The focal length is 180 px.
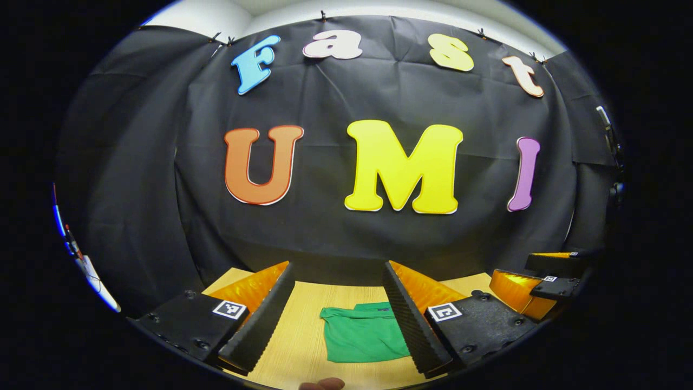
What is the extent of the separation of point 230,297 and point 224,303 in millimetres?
13

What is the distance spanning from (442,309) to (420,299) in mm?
20

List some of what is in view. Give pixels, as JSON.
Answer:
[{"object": "light wooden table", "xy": [303, 347]}]

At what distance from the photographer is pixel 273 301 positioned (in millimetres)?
78

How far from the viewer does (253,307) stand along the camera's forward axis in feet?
0.207

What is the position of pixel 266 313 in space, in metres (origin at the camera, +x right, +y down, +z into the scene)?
(-0.042, 0.072, 0.065)

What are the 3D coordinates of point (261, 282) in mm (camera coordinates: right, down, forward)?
(-56, 65, 93)

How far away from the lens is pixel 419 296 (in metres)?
0.079

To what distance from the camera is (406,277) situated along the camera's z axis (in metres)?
0.105

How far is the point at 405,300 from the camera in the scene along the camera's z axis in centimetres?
7.7

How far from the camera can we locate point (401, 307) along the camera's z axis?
7.9 cm

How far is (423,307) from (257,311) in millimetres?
86

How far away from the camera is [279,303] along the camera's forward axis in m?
0.086

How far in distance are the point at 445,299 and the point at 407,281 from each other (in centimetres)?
3.3

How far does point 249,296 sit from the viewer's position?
7.3cm
